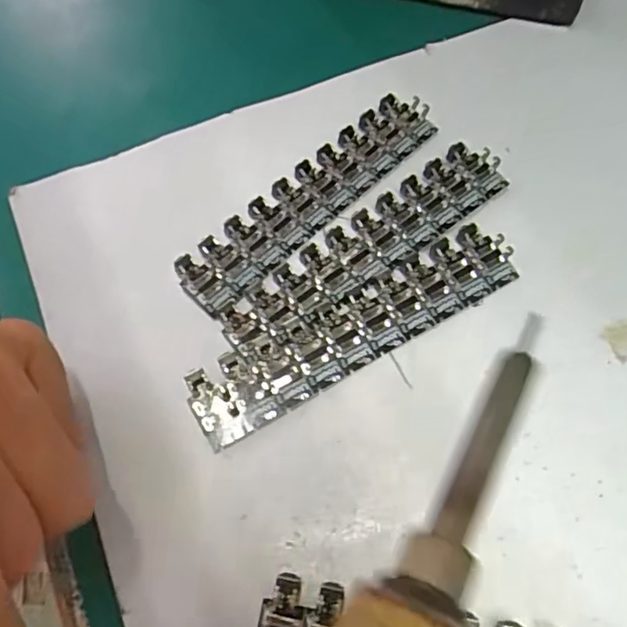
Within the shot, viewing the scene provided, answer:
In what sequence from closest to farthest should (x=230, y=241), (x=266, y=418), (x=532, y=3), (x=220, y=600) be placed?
(x=220, y=600), (x=266, y=418), (x=230, y=241), (x=532, y=3)

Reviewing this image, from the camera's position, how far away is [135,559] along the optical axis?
164mm

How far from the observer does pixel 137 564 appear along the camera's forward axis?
0.163m

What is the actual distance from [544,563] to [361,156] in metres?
0.142

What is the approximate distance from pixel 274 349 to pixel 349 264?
0.039 metres

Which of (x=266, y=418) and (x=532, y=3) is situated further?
(x=532, y=3)

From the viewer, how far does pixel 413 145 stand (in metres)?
0.226

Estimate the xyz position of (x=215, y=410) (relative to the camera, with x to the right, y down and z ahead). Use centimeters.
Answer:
(-2.9, 2.8, 17.9)

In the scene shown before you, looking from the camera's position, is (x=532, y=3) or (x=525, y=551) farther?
(x=532, y=3)

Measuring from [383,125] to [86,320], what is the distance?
0.412 ft

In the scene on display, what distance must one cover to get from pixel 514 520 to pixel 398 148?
0.132m

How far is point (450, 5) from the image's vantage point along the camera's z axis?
0.269 metres

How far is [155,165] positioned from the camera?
22.7 cm

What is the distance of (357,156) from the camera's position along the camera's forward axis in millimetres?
221

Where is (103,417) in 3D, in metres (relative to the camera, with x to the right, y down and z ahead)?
(-0.061, 0.030, 0.178)

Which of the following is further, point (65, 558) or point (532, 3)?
point (532, 3)

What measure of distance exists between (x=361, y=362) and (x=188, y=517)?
0.218ft

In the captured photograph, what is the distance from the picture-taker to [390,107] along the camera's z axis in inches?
9.04

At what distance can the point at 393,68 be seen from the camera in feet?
0.846

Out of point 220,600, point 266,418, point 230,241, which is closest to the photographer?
point 220,600

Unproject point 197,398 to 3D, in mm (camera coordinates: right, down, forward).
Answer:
(-34, 25, 180)

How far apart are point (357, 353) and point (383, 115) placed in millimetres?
96

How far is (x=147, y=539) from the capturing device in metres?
0.166
